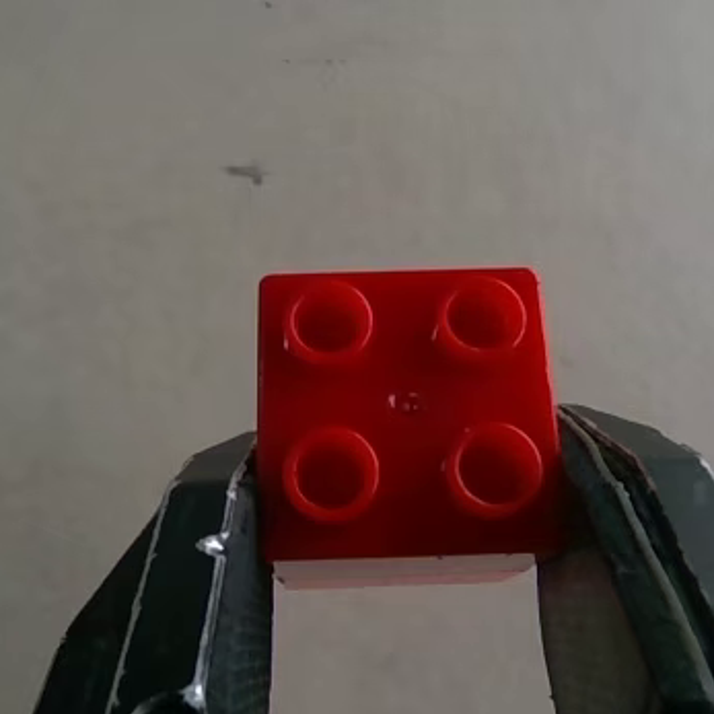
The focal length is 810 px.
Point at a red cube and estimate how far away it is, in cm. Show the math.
Pixel: (404, 396)
Edges: (257, 430), (553, 422)
Apparent size = sqrt((553 - 257)^2 + (430 - 422)^2) = 296 px
True size ≈ 3.1 cm
Distance from the camera = focal length * true size / apparent size = 810 * 3.1 / 296 = 8.5 cm
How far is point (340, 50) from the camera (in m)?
0.195
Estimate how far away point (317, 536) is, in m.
0.082
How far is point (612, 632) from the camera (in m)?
0.065
